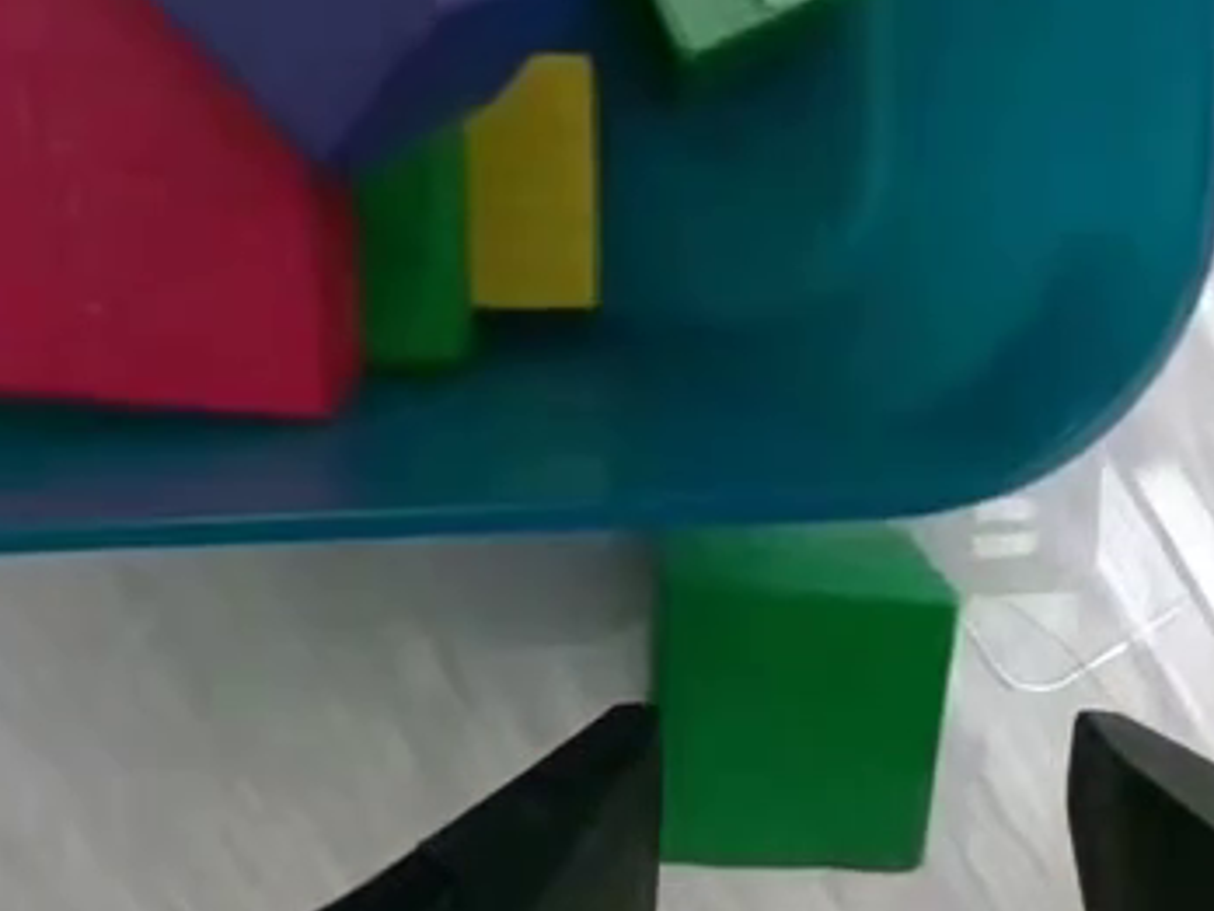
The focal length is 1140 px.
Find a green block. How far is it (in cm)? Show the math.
Position in the image: (807, 616)
Opposite edges: (657, 698), (943, 698)
Span in the image = 943 − 657 = 286 px
Physical span ≈ 3.0 cm
Distance from the camera = focal length × physical span / span in the image = 1140 × 3.0 / 286 = 12.0 cm
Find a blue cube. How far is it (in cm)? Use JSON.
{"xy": [371, 29], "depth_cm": 6.6}
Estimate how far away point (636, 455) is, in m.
0.082
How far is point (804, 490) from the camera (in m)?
0.074
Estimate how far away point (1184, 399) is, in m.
0.143
